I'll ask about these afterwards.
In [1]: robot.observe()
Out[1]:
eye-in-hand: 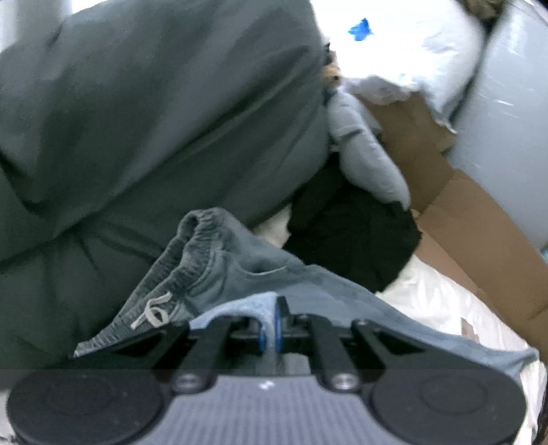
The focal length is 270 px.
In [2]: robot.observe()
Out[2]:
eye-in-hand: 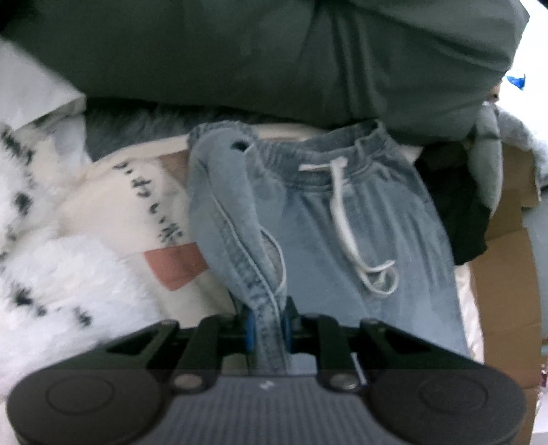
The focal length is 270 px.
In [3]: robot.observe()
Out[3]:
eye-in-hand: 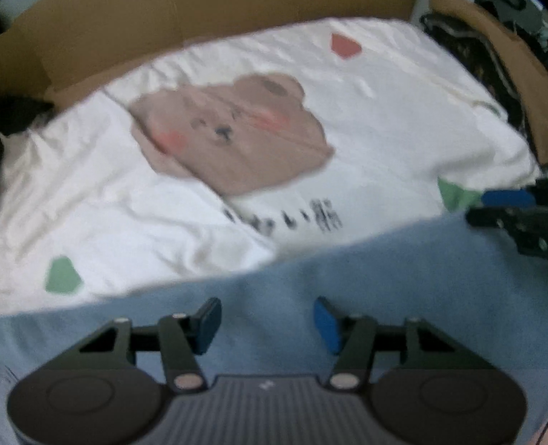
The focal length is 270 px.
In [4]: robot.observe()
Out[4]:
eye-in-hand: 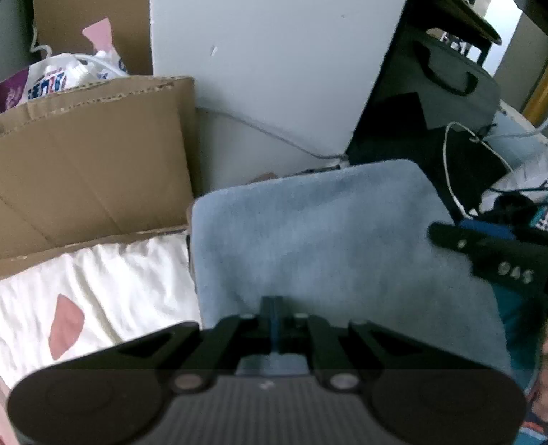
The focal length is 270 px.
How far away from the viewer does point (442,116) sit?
The range from the camera to point (442,116) is 18.9 inches.
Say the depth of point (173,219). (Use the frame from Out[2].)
In camera coordinates, point (173,219) has a depth of 8.0 inches.
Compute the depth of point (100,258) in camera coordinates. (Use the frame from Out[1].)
From where the picture was taken, point (100,258) is about 10.6 inches away.
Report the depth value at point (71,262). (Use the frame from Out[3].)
The camera sees point (71,262) at a depth of 7.5 inches.
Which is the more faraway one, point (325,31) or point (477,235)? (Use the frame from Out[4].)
Depth comparison of point (325,31) and point (477,235): the farther is point (325,31).
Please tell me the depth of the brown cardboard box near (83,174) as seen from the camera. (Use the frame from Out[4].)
Along the camera's viewing axis, the brown cardboard box near (83,174) is 8.6 inches out.
